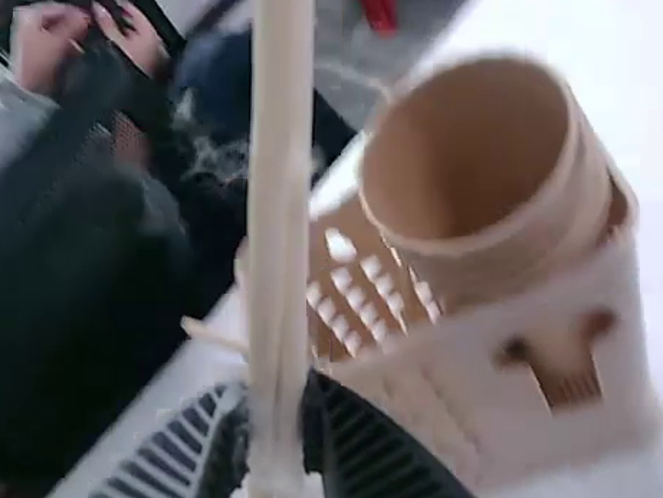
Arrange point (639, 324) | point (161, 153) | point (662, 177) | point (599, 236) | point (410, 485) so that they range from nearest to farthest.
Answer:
1. point (410, 485)
2. point (599, 236)
3. point (639, 324)
4. point (662, 177)
5. point (161, 153)

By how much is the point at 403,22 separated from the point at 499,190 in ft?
5.48

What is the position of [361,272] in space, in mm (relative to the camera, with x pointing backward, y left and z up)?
(-311, -14, -11)

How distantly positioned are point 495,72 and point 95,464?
0.40 m

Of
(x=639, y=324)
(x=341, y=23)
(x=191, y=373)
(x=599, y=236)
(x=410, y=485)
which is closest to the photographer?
(x=410, y=485)

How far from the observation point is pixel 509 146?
0.834 ft

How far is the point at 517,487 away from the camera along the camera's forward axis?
1.114ft

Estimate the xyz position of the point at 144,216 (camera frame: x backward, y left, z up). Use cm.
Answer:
(-55.5, 16.2, 2.8)

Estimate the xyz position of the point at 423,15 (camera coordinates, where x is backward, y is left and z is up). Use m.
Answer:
(-1.803, -0.247, 0.631)

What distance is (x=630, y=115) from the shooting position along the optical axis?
440 millimetres

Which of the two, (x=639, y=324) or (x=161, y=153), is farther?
(x=161, y=153)

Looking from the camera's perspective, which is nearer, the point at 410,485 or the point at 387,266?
the point at 410,485

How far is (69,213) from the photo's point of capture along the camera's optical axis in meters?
0.49

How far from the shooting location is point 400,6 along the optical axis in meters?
1.88

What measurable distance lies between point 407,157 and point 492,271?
6.3 cm

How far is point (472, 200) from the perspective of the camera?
27.6 cm

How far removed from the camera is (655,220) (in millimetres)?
392

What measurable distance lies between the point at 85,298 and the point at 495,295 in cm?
40.9

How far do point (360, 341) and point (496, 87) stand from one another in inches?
5.89

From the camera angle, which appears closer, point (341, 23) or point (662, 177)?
point (662, 177)

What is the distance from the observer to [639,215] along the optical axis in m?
0.40

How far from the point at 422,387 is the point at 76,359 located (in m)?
0.41

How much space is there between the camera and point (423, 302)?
326 mm
